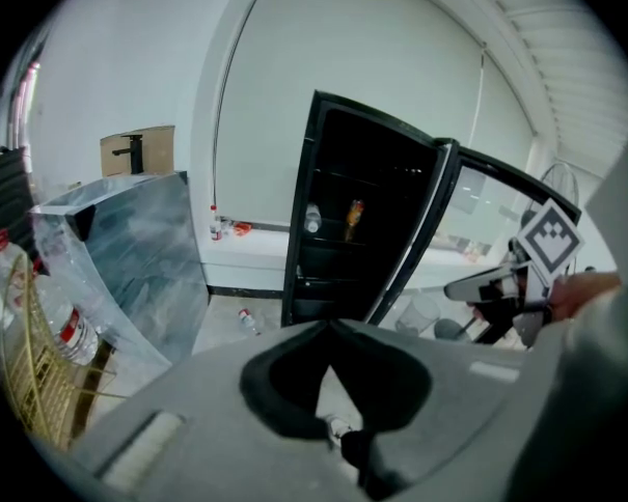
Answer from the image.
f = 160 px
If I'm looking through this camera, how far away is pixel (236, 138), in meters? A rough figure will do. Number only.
0.70
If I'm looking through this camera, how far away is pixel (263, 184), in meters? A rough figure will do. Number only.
0.87
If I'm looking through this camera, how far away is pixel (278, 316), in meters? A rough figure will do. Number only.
1.02
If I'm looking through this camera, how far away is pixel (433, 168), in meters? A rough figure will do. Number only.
0.34
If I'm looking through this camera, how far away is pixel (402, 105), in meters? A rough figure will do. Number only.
0.62
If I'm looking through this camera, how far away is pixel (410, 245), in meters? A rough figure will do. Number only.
0.45
